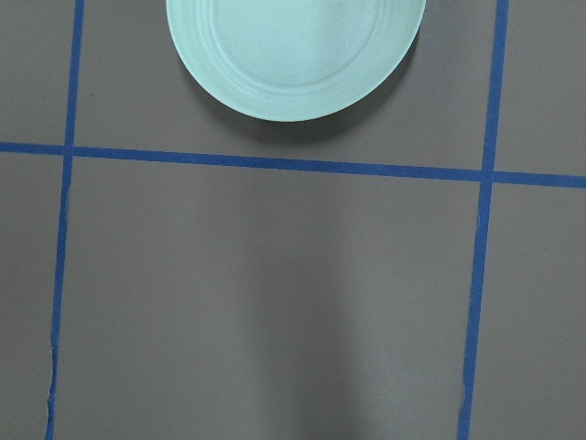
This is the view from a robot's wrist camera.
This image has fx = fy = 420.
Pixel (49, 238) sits 0.44 meters from the camera.
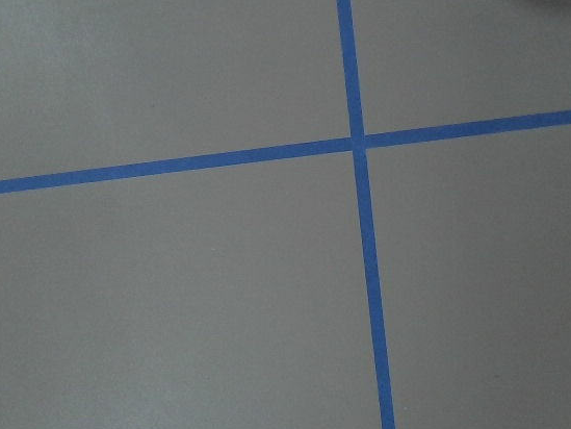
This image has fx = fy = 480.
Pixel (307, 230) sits 0.37 meters from the camera.
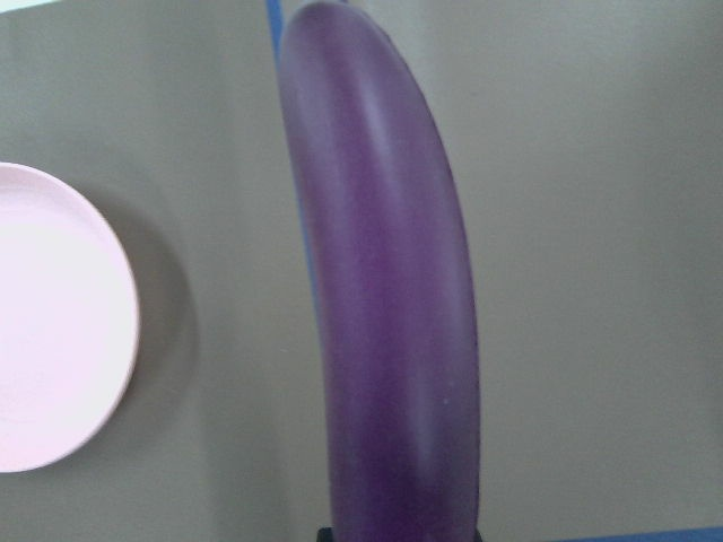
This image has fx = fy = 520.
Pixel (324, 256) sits 0.10 meters from the camera.
